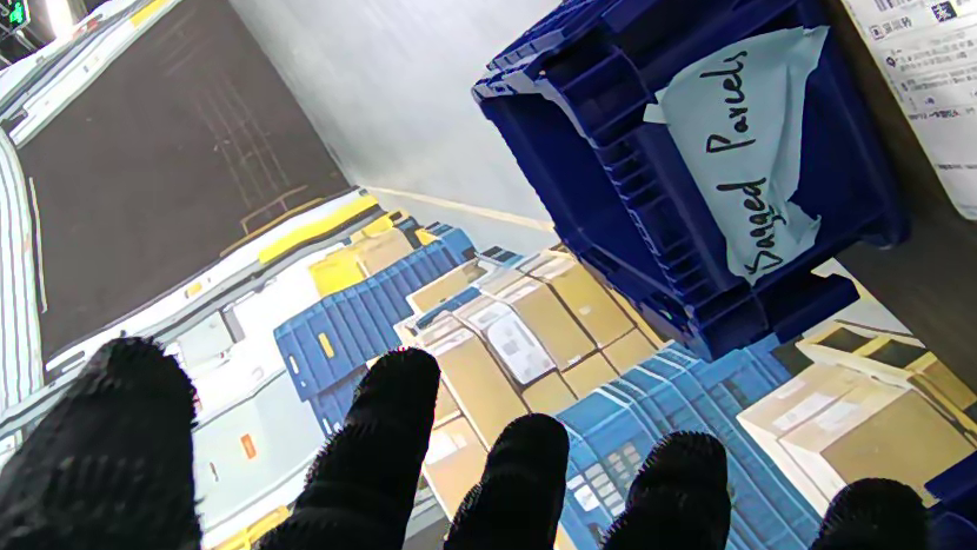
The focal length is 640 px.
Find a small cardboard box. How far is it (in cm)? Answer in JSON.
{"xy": [876, 437], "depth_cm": 49.3}
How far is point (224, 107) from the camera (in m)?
0.853
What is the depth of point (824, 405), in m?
0.512
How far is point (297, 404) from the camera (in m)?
0.606
